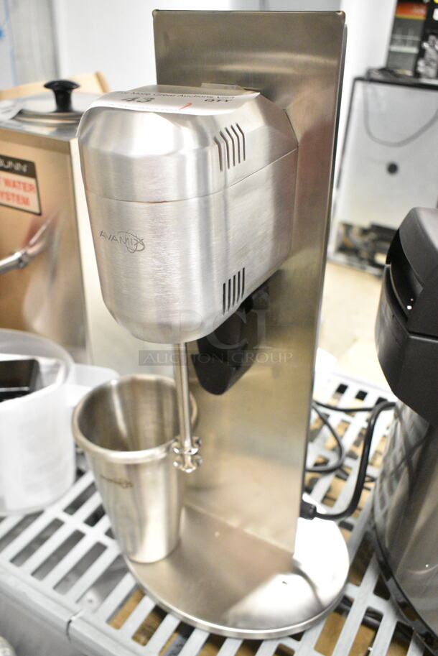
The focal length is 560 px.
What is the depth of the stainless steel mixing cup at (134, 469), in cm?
56.1
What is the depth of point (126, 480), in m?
0.505
